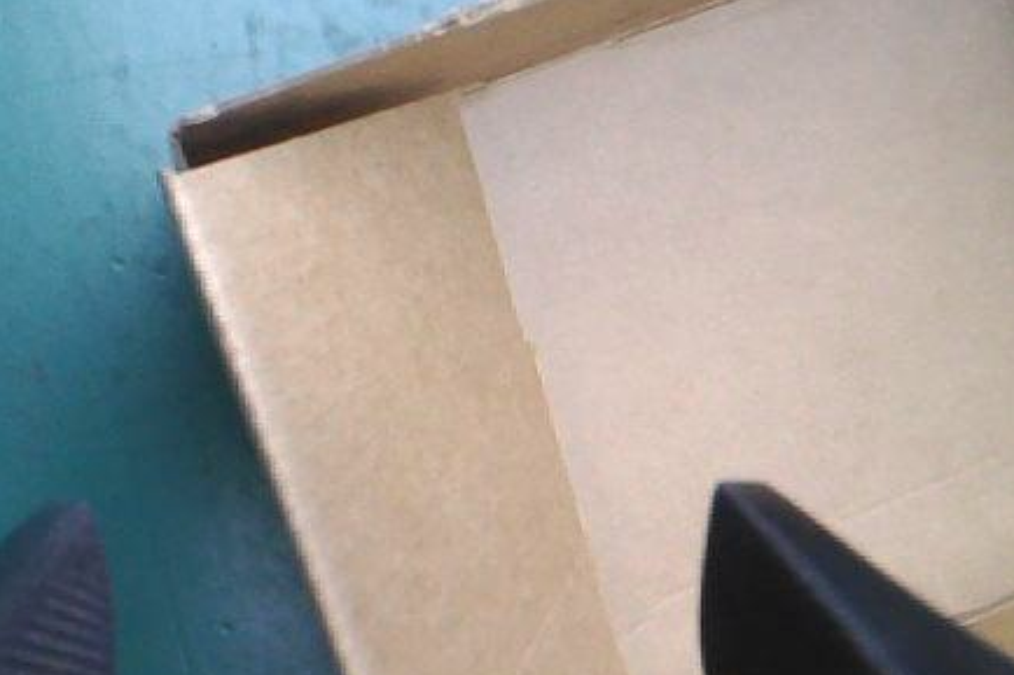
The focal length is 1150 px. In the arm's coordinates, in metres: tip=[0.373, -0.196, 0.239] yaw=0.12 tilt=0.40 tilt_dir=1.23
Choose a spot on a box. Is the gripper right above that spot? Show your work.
Box: at (760, 197)
Spot straight below the gripper: (273, 400)
Error right in the picture ≈ 0.127 m
Error up in the picture ≈ 0.048 m
Picture right, in the arm's axes = (cos(yaw), sin(yaw)) = (cos(0.12), sin(0.12)) = (0.993, 0.120)
Picture up, in the arm's axes = (-sin(yaw), cos(yaw)) = (-0.120, 0.993)
Move = error right × picture right + error up × picture up = 0.127 × (0.993, 0.120) + 0.048 × (-0.120, 0.993) = (0.120, 0.063) m
Target = tip + move = (0.373, -0.196) + (0.120, 0.063) = (0.493, -0.133) m
Length of the move = √(0.120² + 0.063²) = 0.136 m
Lined up (within 0.02 m)? 0.136 ≥ 0.02, so no
